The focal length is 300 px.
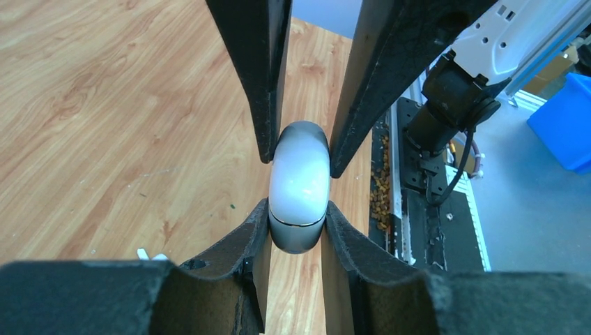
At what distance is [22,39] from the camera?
369 mm

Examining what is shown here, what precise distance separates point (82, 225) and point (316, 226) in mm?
251

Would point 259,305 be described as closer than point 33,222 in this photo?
Yes

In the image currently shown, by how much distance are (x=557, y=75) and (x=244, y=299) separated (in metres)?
2.07

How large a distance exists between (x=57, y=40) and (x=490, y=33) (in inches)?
20.58

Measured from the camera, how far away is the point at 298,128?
5.03 inches

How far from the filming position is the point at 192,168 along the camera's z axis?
1.082 feet

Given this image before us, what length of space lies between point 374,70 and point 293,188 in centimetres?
4.9

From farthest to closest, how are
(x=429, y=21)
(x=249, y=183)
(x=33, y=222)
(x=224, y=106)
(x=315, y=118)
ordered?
(x=315, y=118) > (x=224, y=106) > (x=249, y=183) > (x=33, y=222) > (x=429, y=21)

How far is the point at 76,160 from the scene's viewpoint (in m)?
0.30

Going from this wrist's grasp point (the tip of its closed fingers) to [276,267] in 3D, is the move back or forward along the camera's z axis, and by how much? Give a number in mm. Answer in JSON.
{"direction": "forward", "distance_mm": 142}

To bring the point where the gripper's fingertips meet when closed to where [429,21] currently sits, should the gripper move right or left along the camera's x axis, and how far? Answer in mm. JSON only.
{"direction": "right", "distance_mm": 33}

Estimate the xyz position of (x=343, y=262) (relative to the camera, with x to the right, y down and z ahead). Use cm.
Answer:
(1.1, 2.4, 7.8)

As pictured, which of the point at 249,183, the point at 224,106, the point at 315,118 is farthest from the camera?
the point at 315,118

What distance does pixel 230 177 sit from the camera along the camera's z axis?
33.8 centimetres

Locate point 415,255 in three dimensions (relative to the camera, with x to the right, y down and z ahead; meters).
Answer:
(0.132, 0.099, 0.347)

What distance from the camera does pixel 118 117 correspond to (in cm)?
34.1

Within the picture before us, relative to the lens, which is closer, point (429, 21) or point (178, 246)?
point (429, 21)

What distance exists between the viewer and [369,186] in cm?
39.1

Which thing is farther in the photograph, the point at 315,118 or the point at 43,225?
the point at 315,118

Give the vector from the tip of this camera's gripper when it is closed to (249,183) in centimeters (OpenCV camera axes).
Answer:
(-5.7, -0.3, 19.1)

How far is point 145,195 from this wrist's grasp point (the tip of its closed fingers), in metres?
0.21

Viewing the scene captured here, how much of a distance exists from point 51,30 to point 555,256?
74.5cm

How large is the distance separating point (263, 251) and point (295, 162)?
0.125 ft

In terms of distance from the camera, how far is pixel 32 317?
0.100ft

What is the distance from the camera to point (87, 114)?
1.092 feet

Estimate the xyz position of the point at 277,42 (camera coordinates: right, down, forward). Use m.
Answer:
(-0.007, -0.039, 0.092)
